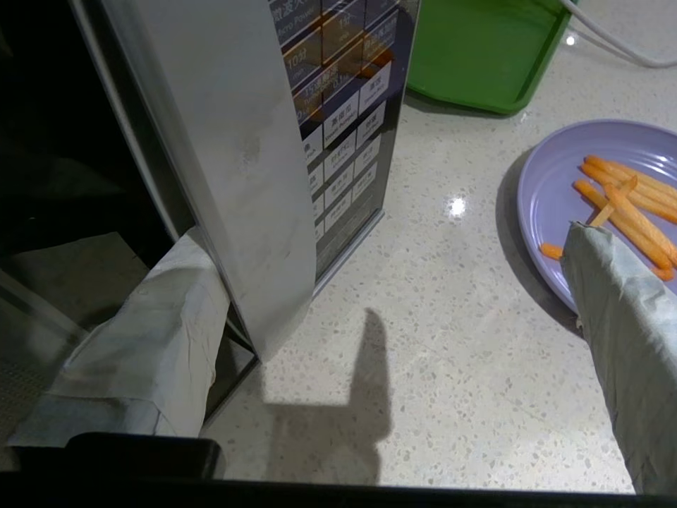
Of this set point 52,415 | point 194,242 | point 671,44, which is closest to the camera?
point 52,415

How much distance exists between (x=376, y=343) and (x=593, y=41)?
0.343m

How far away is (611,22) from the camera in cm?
40.2

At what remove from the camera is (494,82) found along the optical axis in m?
0.359

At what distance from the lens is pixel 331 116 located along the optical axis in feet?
0.502

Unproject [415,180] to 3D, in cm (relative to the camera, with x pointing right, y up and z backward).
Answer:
(5.5, 5.3, -32.3)

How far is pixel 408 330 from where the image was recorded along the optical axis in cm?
27.3

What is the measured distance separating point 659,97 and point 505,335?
0.271 m

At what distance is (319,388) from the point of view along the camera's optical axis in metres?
0.256

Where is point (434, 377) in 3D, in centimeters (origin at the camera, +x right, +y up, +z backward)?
(5.6, -7.1, -26.0)

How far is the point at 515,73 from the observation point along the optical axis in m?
0.365

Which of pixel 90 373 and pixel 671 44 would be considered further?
pixel 671 44

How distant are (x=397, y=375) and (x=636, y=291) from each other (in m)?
0.184

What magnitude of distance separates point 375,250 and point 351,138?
0.130 metres

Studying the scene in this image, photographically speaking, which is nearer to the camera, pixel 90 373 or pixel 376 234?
pixel 90 373

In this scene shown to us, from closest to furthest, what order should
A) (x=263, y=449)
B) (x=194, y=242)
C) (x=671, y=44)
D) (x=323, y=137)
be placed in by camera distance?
(x=194, y=242) → (x=323, y=137) → (x=263, y=449) → (x=671, y=44)

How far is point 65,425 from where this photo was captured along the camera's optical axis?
0.068m

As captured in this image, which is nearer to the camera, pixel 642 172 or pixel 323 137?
pixel 323 137

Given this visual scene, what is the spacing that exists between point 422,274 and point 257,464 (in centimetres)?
14.6

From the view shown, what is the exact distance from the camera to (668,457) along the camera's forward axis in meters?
0.073

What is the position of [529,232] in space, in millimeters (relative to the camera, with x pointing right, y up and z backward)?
(122, 14, -284)

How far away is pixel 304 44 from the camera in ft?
0.382

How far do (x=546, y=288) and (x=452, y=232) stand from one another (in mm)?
71
